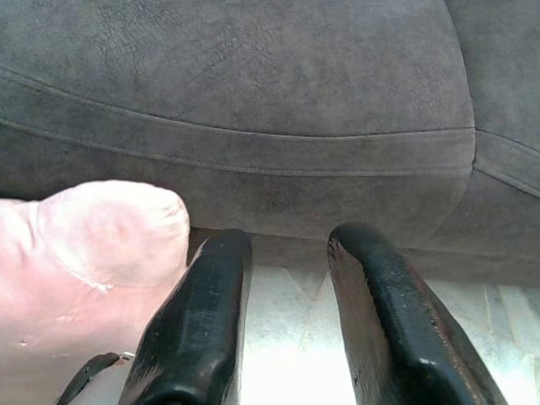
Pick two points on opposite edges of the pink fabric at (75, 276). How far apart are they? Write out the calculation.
Physical size ≈ 14.2 cm
Endpoints: (75, 187), (75, 341)
Size in the image = 341 − 187 = 154 px
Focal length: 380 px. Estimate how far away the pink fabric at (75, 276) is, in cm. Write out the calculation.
Depth = focal length × physical size ÷ size in the image = 380 × 14.2 ÷ 154 = 35.0 cm
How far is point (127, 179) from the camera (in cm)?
35.0
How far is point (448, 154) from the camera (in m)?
0.373
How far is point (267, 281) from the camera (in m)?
0.671
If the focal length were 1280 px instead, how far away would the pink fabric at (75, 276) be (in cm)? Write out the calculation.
Depth = focal length × physical size ÷ size in the image = 1280 × 14.2 ÷ 154 = 118.0 cm
